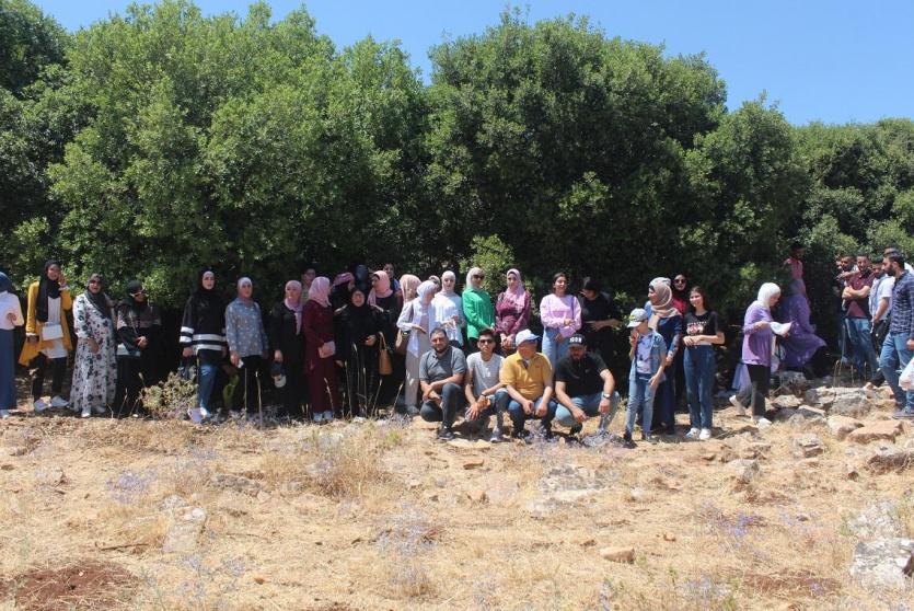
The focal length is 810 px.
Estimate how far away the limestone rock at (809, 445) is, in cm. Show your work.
Edge pixels: (794, 446), (824, 446)
Real span ≈ 28.8 cm
Apparent span = 824 − 794 = 30 px
Depth = focal length × real span / apparent span = 810 × 28.8 / 30 = 777.6 cm
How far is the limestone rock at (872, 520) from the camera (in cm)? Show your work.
Edge pixels: (848, 527), (903, 527)
Real span ≈ 37.9 cm
Apparent span = 903 − 848 = 55 px
Depth = focal length × real span / apparent span = 810 × 37.9 / 55 = 558.2 cm
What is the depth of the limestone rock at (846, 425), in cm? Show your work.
Edge pixels: (826, 418), (862, 426)
Real span ≈ 37.9 cm
Apparent span = √((862 − 826)² + (426 − 418)²) = 37 px
Depth = focal length × real span / apparent span = 810 × 37.9 / 37 = 829.7 cm
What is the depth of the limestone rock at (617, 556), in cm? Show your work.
Edge pixels: (600, 554), (635, 555)
Real span ≈ 22.8 cm
Apparent span = √((635 − 600)² + (555 − 554)²) = 35 px
Depth = focal length × real span / apparent span = 810 × 22.8 / 35 = 527.7 cm
